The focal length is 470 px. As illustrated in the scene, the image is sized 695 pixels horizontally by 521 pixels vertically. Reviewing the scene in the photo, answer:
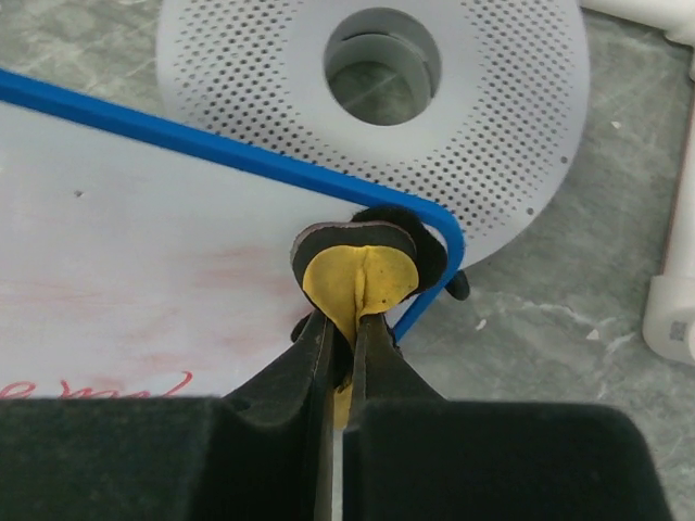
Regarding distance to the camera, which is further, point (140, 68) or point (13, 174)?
point (140, 68)

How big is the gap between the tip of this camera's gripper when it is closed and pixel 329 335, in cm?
3.5

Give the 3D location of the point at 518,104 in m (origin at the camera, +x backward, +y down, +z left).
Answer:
(-0.217, -0.073, -0.080)

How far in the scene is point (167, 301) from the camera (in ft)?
0.54

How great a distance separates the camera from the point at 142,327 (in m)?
0.17

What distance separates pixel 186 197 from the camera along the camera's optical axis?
138 mm

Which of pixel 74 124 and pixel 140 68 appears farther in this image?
pixel 140 68

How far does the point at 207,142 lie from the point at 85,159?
33 mm

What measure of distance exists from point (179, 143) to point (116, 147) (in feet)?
0.05

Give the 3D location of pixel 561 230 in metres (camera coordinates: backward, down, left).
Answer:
(-0.288, -0.019, -0.134)

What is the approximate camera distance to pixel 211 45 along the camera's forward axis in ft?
0.68

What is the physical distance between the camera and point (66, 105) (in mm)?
119

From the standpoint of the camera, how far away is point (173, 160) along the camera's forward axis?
0.13 m

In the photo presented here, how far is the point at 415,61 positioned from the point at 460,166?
76 millimetres

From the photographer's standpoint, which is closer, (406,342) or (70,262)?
(70,262)

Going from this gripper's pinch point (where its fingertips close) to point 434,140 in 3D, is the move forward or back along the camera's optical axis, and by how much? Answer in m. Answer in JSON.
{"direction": "forward", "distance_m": 0.065}

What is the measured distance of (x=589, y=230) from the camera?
0.948 ft

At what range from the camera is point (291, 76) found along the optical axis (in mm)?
210

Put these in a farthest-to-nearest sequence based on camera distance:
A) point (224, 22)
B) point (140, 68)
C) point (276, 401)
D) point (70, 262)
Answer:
point (140, 68) → point (224, 22) → point (70, 262) → point (276, 401)

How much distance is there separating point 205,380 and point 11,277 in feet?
0.26

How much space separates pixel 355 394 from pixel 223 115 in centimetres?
16.3

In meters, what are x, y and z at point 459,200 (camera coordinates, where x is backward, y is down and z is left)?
(-0.215, -0.028, -0.052)

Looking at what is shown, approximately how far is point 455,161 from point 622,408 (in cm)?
20.4

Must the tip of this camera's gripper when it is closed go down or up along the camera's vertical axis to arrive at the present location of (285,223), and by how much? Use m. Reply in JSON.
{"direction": "up", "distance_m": 0.029}

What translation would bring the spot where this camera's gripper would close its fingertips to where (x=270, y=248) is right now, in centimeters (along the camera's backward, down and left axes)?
(-0.2, -2.2, 2.5)

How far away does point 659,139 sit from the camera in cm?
29.2

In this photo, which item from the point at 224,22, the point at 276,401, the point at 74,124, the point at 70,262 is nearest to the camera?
the point at 276,401
